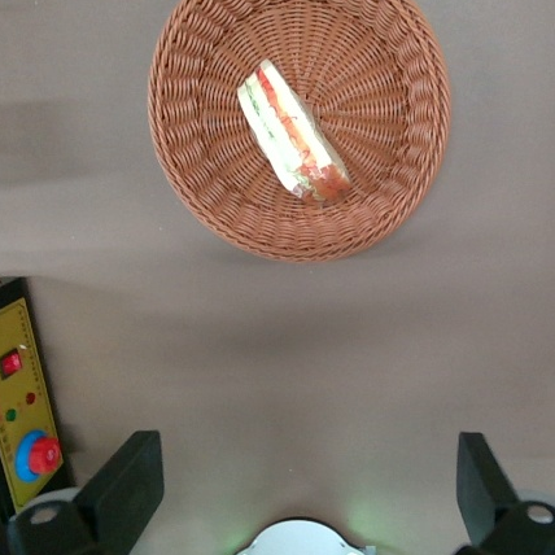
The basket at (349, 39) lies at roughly 502 millimetres from the camera.
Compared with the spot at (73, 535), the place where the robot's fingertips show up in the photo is higher.
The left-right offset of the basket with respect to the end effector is 13 millimetres right.
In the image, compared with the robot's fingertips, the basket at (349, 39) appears higher.
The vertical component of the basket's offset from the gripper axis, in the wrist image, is 232 millimetres up.
